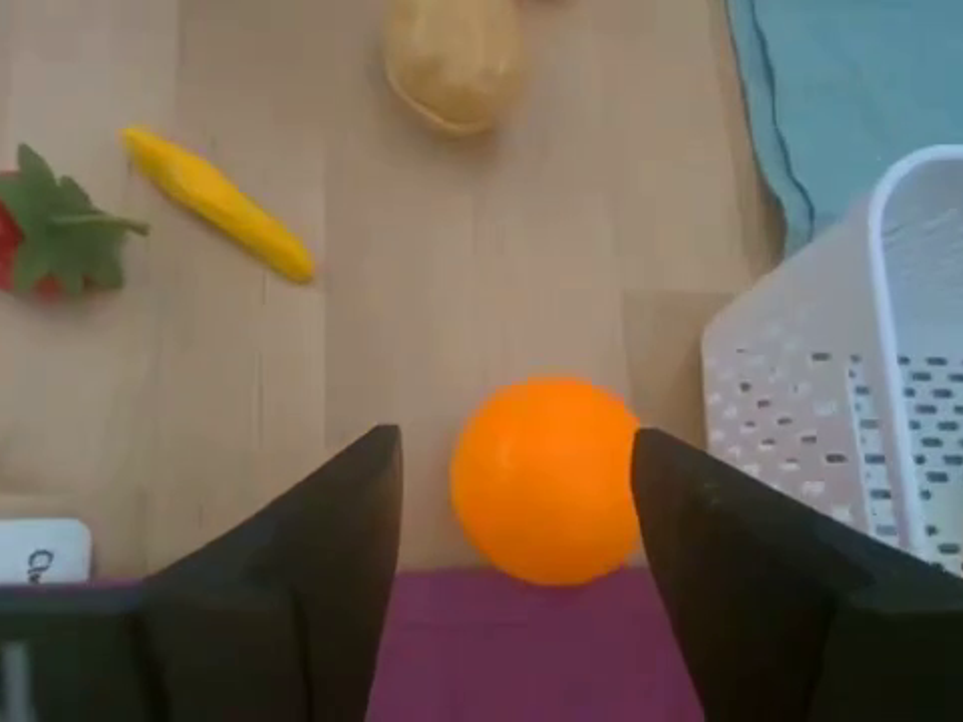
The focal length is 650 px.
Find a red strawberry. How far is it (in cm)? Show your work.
Location: (37, 241)
Opposite edges: (8, 289), (78, 186)
Size in pixels = √((78 - 8)² + (289 - 186)²) = 125 px
True size ≈ 3.2 cm
Depth = focal length · true size / size in pixels = 650 · 3.2 / 125 = 16.6 cm
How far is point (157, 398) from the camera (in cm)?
18.3
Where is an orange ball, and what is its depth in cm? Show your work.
Location: (540, 494)
Opposite edges: (545, 378), (545, 584)
Size in pixels = 584 - 378 = 206 px
True size ≈ 5.1 cm
Depth = focal length · true size / size in pixels = 650 · 5.1 / 206 = 16.1 cm
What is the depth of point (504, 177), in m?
0.215
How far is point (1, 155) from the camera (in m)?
0.192
